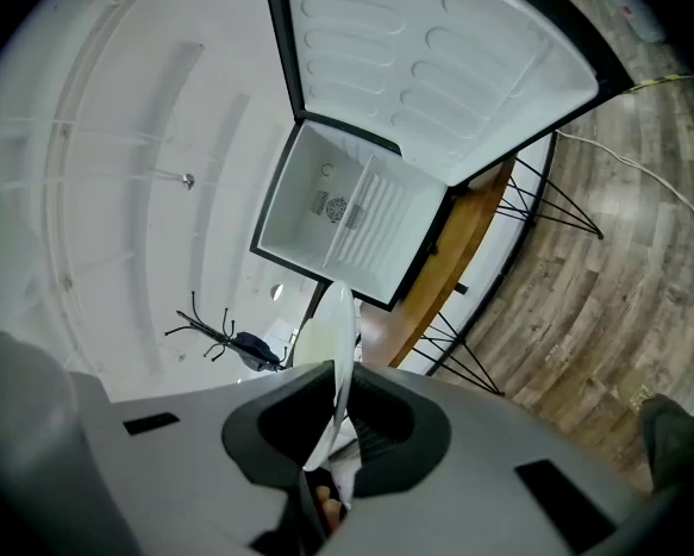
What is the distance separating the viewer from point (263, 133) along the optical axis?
5.340 ft

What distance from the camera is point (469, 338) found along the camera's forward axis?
1.014 metres

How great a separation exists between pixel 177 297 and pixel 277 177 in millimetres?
2781

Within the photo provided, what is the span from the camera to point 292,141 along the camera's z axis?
42.4cm

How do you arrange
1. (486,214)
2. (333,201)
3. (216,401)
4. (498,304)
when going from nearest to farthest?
(216,401)
(486,214)
(333,201)
(498,304)

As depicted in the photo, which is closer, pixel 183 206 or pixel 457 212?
pixel 457 212

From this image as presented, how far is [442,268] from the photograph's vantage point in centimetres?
41.2

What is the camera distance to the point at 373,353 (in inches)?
23.04

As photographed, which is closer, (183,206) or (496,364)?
(496,364)

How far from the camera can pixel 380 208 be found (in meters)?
0.609

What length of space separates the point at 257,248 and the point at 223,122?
2.325m

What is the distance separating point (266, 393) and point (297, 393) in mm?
13

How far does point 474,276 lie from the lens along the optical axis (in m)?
1.072

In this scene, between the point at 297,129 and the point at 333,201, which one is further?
the point at 333,201

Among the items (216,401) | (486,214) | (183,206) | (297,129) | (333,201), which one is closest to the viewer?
(216,401)

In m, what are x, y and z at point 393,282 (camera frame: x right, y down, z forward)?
(0.137, 0.014, 0.525)

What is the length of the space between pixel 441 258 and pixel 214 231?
8.181 ft

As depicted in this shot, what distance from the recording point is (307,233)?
2.217 feet

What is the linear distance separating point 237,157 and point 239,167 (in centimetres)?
12.2

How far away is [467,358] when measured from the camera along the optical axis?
97.2cm

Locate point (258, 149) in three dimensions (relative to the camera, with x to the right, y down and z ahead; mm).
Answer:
(-1024, -1508, 1697)

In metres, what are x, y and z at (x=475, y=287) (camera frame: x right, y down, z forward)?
(0.837, 0.066, 1.043)

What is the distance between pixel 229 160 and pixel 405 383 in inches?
101.40
